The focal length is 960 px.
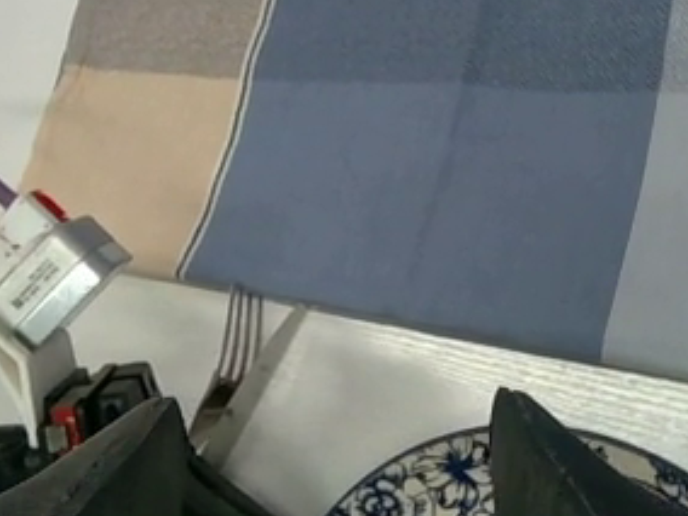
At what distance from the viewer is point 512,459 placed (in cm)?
12.7

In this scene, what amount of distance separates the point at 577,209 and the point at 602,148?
0.083ft

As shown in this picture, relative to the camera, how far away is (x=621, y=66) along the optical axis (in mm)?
374

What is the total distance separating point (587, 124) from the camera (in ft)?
1.233

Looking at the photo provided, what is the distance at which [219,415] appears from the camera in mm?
437

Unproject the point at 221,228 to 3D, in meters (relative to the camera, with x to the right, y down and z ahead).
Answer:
(-0.059, -0.014, 0.465)

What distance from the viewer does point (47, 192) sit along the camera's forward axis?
54.4 centimetres

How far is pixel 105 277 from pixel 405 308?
131 mm

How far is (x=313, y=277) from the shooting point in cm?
42.8

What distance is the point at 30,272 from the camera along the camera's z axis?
1.042 feet

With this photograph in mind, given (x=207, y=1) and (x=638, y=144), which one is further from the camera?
(x=207, y=1)

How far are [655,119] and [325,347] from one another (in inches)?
6.53

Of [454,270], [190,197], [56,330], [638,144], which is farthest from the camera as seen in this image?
[190,197]

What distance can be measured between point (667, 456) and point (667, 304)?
5.4 cm

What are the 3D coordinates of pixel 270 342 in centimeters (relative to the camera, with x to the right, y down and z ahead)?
(-3.3, 3.9, 43.4)

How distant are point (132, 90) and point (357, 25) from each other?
0.145 meters

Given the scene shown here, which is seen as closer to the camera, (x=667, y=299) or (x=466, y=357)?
(x=667, y=299)

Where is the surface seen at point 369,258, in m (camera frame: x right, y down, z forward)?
(0.011, 0.000, 0.414)

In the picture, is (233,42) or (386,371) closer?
(386,371)

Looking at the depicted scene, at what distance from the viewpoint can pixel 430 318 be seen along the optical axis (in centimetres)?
39.0

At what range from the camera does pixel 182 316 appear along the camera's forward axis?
18.43 inches

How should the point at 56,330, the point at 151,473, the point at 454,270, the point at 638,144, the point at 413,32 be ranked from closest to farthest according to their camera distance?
the point at 151,473 < the point at 56,330 < the point at 638,144 < the point at 454,270 < the point at 413,32

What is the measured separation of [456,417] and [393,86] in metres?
0.152
